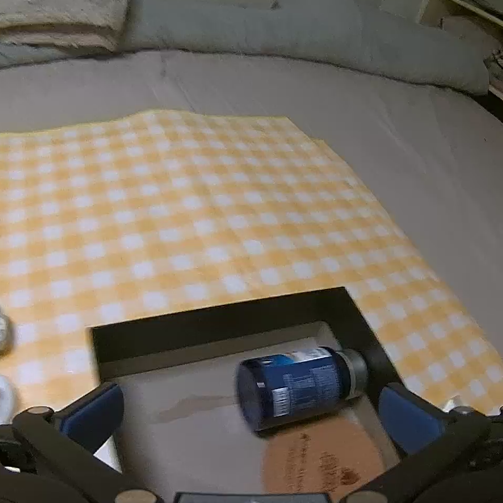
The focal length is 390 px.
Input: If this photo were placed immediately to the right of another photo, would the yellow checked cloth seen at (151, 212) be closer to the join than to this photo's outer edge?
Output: yes
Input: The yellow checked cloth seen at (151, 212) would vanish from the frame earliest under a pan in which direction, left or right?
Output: right
